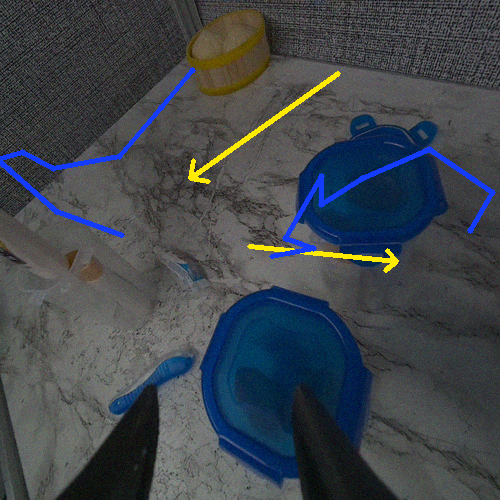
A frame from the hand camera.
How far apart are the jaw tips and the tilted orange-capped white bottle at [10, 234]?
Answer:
219 mm
